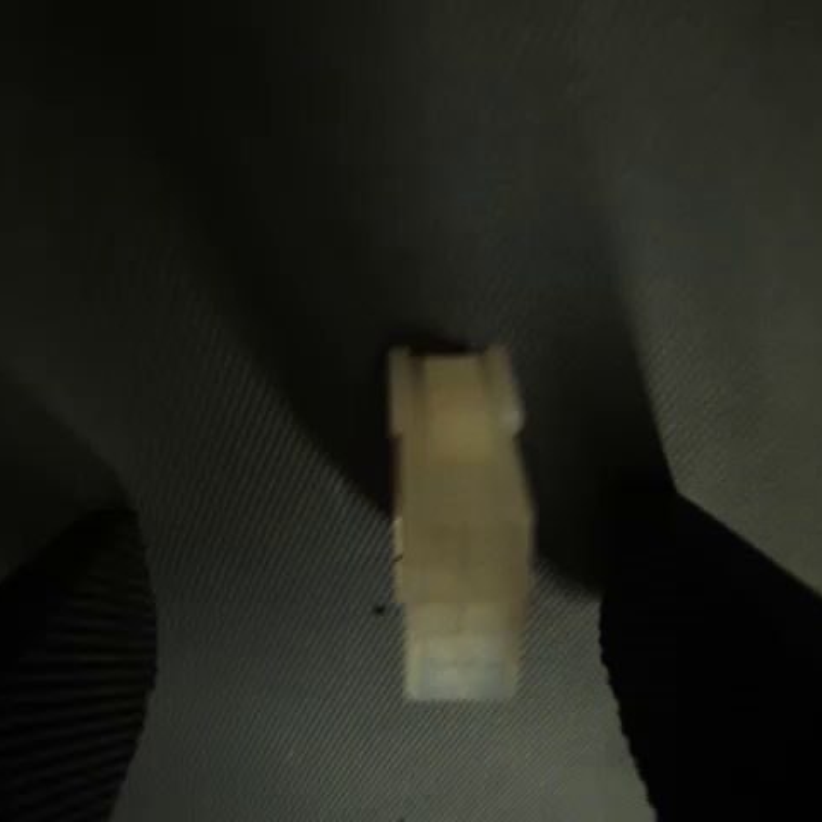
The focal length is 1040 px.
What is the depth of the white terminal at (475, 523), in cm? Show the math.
Real span ≈ 1.3 cm
Opposite edges: (395, 526), (533, 521)
Span in the image = √((533 - 395)² + (526 - 521)²) = 138 px
Depth = focal length × real span / span in the image = 1040 × 1.3 / 138 = 9.8 cm
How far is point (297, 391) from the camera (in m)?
0.111
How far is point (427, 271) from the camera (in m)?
0.103
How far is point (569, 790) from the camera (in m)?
0.145
